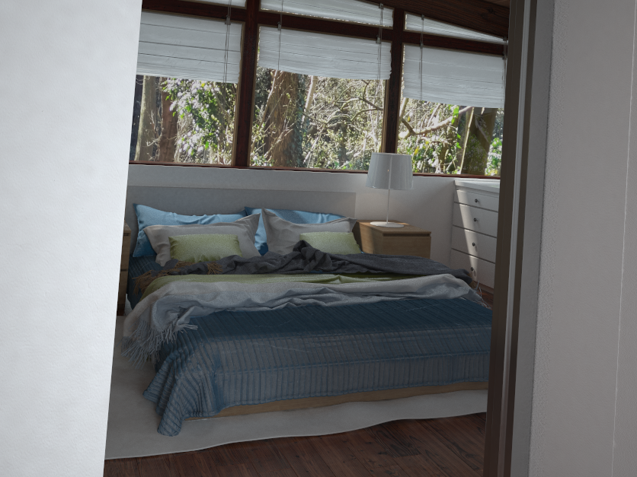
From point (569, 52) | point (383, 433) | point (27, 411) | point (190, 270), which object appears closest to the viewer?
point (27, 411)

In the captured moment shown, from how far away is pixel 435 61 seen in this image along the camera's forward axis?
5928mm

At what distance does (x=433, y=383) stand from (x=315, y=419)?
64cm

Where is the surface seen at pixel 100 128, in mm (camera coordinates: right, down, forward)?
(-182, -91, 554)

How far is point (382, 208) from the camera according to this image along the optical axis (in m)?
5.86

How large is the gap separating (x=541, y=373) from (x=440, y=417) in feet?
5.76

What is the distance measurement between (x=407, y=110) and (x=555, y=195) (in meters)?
4.64

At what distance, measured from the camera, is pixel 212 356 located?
3038mm

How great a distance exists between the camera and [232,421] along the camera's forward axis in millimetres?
3015

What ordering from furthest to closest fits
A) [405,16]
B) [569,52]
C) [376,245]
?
[405,16]
[376,245]
[569,52]

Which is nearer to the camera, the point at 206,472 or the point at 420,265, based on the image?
the point at 206,472

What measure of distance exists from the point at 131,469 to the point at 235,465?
1.22 feet

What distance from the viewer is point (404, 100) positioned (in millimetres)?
5916

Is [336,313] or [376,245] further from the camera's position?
[376,245]

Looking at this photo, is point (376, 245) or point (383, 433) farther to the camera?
point (376, 245)

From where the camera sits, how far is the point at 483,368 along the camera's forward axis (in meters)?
3.49

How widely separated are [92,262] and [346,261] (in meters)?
3.73

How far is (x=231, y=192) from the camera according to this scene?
5.31m

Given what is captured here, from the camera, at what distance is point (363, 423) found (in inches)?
121

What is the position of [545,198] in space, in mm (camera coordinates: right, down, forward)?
(503, -88, 1469)

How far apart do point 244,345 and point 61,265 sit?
2.61 meters

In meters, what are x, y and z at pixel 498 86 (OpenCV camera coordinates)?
(1.74, -1.45, 6.23)

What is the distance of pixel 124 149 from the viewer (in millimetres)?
564
